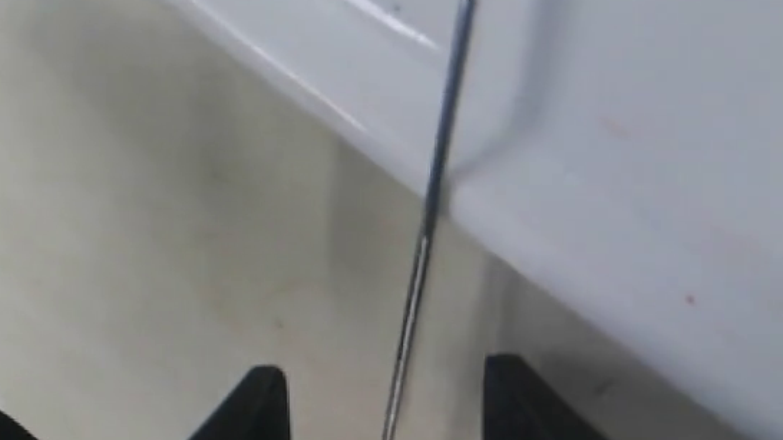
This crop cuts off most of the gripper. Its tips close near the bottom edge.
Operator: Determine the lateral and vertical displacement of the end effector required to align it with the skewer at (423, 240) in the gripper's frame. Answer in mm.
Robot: right 7 and up 27
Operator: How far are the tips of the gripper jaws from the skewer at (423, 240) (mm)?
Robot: 32
